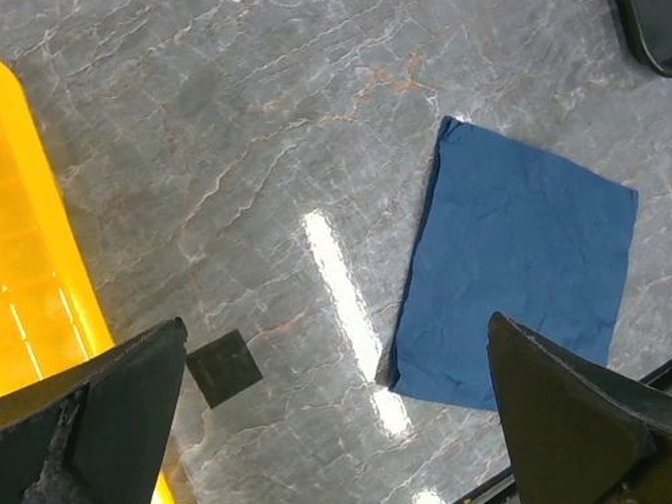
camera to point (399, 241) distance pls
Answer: Depth: 36.4 centimetres.
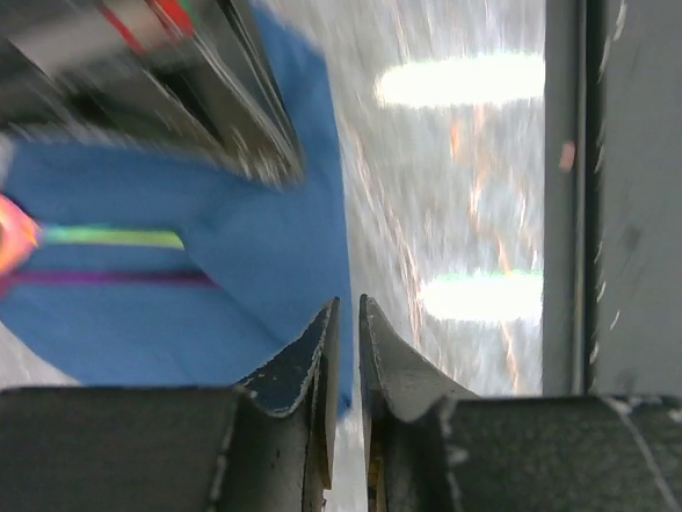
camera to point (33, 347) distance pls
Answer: Depth: 23.4 centimetres.
